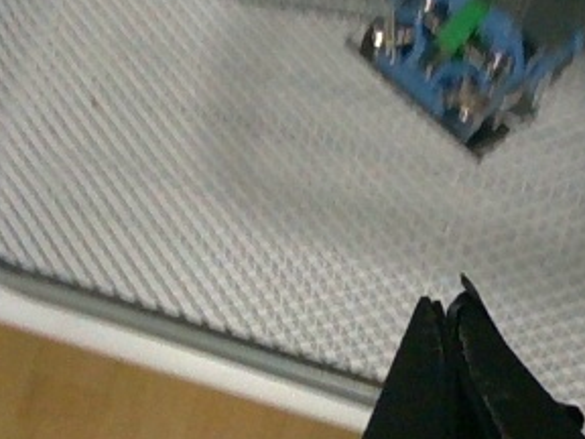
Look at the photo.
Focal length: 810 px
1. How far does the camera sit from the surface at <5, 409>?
105.7 cm
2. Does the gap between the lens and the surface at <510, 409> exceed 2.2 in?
Yes
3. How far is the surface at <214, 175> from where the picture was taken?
29.2 cm
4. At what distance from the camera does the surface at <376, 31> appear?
18.0 cm
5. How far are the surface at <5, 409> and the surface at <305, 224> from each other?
88.8 cm
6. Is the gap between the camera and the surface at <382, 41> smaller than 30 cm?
Yes
